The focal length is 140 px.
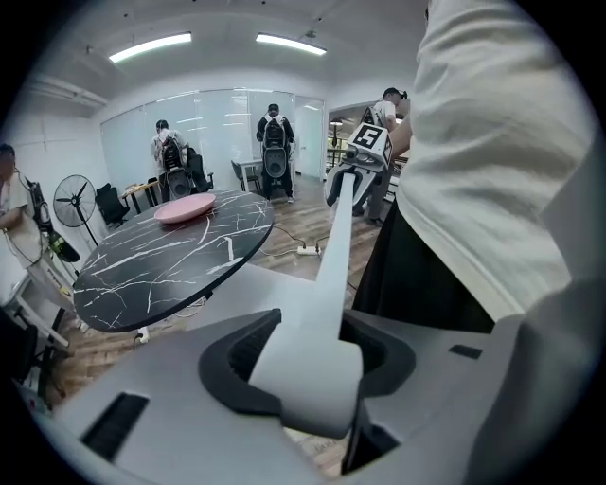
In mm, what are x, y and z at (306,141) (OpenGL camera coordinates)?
(27, 3005, -3800)

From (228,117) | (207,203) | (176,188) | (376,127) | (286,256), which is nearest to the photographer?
(376,127)

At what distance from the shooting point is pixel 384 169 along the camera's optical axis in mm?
264

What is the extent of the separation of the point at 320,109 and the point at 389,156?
4.627 m

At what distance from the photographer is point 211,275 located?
232 millimetres

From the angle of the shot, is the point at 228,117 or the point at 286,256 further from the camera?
the point at 228,117

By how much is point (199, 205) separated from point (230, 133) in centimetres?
309.4

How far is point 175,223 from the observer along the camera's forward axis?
398 millimetres

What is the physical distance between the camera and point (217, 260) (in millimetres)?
264

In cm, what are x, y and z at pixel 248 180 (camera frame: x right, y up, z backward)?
(-114.5, 122.9, -264.8)

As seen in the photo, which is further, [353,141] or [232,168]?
[232,168]

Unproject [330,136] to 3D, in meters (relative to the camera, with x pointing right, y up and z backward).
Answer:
(0.757, 3.109, -3.672)

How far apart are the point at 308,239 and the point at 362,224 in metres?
0.853

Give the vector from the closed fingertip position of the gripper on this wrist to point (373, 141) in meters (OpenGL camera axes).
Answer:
(0.130, 0.256, -0.130)

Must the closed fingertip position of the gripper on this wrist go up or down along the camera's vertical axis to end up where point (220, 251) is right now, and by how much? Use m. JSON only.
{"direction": "up", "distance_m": 0.031}

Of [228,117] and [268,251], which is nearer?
[268,251]

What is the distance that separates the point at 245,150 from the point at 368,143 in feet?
11.273

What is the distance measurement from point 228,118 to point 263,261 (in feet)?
10.257

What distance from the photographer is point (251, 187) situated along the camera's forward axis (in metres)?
3.161

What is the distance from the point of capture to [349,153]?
0.277 m

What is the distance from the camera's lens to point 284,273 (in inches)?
46.78

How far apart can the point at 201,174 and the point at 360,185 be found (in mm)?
2692

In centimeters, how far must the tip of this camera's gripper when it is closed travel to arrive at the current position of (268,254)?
133.6

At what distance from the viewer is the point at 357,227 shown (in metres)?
1.862

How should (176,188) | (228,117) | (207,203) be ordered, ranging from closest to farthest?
(207,203) → (176,188) → (228,117)

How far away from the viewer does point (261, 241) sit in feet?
1.101

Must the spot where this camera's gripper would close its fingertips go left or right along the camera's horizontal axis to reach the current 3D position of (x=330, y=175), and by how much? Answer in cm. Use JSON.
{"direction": "right", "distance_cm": 5.2}
